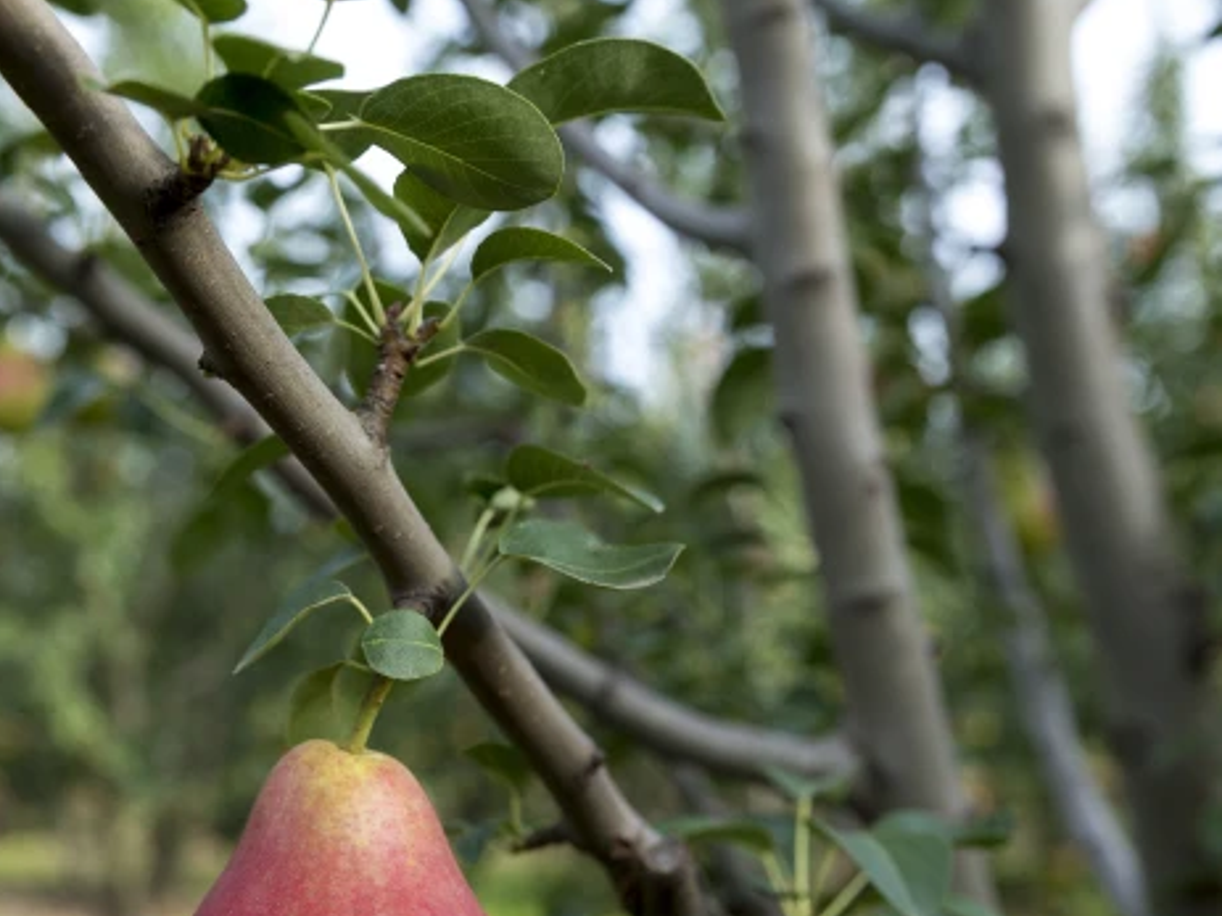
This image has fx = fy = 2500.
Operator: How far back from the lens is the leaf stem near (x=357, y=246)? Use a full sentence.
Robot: The scene depth at the leaf stem near (x=357, y=246) is 20 in.
